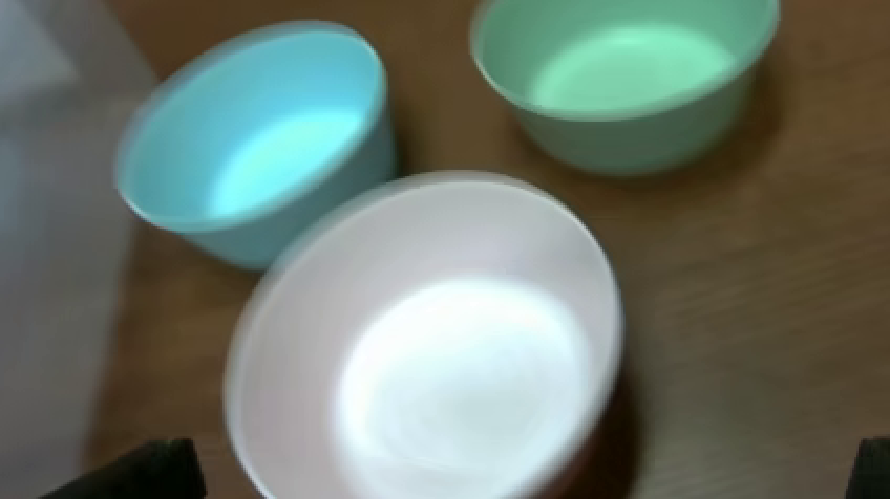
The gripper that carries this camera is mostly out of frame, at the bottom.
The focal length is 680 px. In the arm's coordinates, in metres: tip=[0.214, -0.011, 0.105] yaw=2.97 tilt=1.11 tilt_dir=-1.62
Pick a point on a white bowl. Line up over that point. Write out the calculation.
White bowl: pixel (429, 342)
Where the gripper would land: below the picture
Gap right in the picture: about -0.059 m
Gap up in the picture: about 0.088 m
Picture right, in the arm's axes = (cos(yaw), sin(yaw)) = (cos(2.97), sin(2.97)) = (-0.985, 0.171)
Picture up, in the arm's axes = (-sin(yaw), cos(yaw)) = (-0.171, -0.985)
Move = gap right * picture right + gap up * picture up = -0.059 * (-0.985, 0.171) + 0.088 * (-0.171, -0.985) = (0.043, -0.097) m
New position = tip + move = (0.214, -0.011) + (0.043, -0.097) = (0.257, -0.108) m
Distance to move = sqrt(0.043^2 + (-0.097)^2) = 0.106 m
Already lined up (within 0.02 m)? 0.106 >= 0.02, so no
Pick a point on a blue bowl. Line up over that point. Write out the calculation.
Blue bowl: pixel (257, 143)
Where the gripper would land: below the picture
Gap right in the picture: about -0.160 m
Gap up in the picture: about 0.211 m
Picture right, in the arm's axes = (cos(yaw), sin(yaw)) = (cos(2.97), sin(2.97)) = (-0.985, 0.171)
Picture up, in the arm's axes = (-sin(yaw), cos(yaw)) = (-0.171, -0.985)
Move = gap right * picture right + gap up * picture up = -0.160 * (-0.985, 0.171) + 0.211 * (-0.171, -0.985) = (0.122, -0.235) m
New position = tip + move = (0.214, -0.011) + (0.122, -0.235) = (0.336, -0.246) m
Distance to move = sqrt(0.122^2 + (-0.235)^2) = 0.265 m
Already lined up (within 0.02 m)? 0.265 >= 0.02, so no
